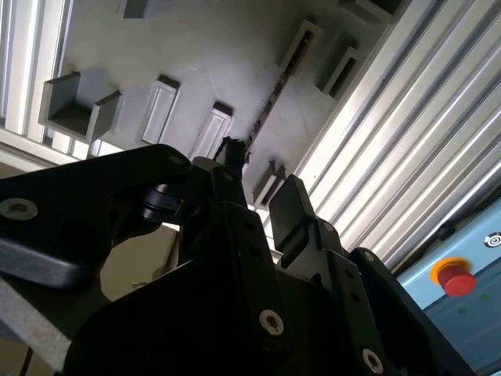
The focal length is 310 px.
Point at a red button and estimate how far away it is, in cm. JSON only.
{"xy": [456, 281], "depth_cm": 28.6}
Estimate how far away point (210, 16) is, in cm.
22.1
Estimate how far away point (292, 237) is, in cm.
12.6
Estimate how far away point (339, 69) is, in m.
0.22
